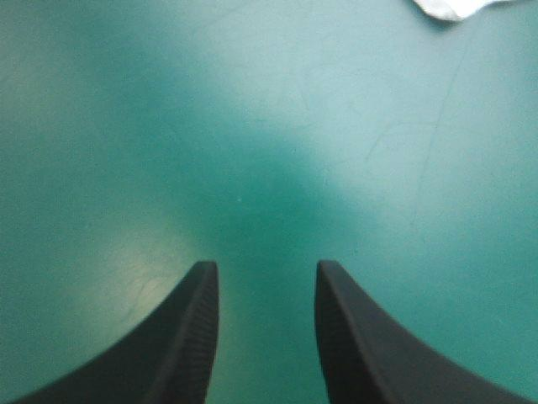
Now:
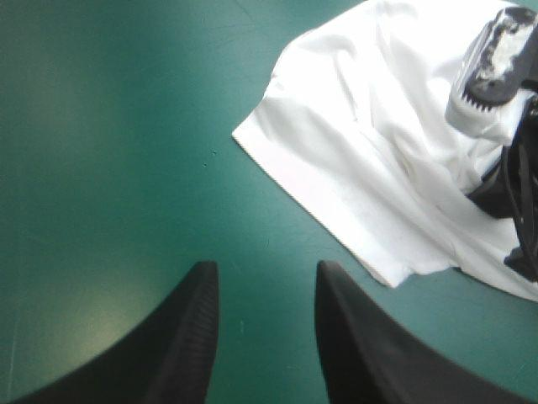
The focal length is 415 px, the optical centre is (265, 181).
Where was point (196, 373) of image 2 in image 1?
on the gripper
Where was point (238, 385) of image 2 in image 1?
out of view
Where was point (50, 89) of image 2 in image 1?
out of view
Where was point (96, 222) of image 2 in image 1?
out of view
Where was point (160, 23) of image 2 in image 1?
out of view
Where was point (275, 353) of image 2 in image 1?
out of view
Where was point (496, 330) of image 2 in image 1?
out of view
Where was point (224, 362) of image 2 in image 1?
out of view
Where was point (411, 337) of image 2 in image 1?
on the gripper
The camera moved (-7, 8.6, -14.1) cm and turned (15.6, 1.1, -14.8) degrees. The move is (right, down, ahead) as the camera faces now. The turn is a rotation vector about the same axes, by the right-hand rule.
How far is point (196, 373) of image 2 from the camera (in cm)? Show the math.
Match in image 1: it moves with the camera, so can't triangulate
Estimated depth: about 9.0 cm
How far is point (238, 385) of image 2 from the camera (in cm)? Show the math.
Match in image 1: out of view, so can't triangulate
Estimated depth: about 32.9 cm
